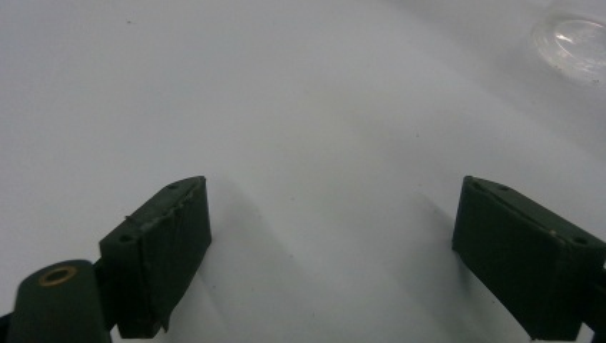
The point at x=346, y=69 sits 140 mm from the camera.
The point at x=260, y=49 sits 146 mm from the camera.
The point at x=87, y=59 sits 142 mm from the camera.
The point at x=215, y=235 sits 104 mm from the camera.
The point at x=295, y=233 sits 103 mm from the camera.
The point at x=540, y=105 sits 131 mm from the camera.
